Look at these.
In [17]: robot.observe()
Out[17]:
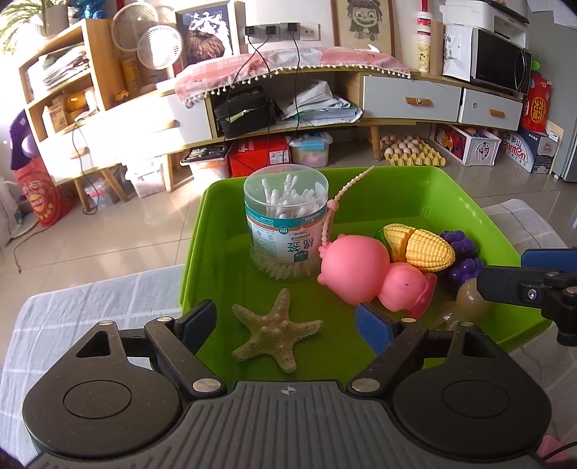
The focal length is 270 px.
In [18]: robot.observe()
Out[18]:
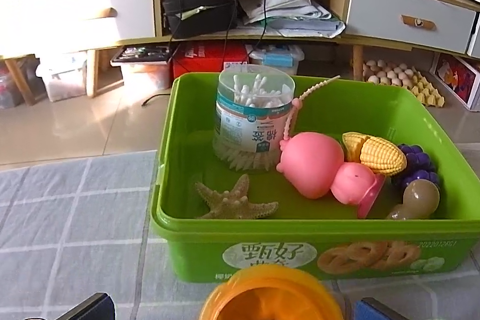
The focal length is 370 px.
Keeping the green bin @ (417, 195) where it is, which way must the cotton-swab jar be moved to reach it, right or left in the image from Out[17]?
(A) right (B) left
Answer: A
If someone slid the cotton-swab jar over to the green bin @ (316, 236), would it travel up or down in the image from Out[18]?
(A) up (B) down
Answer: B
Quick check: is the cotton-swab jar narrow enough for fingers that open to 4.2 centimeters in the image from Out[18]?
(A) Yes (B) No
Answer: B
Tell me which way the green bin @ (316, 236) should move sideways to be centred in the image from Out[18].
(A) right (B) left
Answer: B
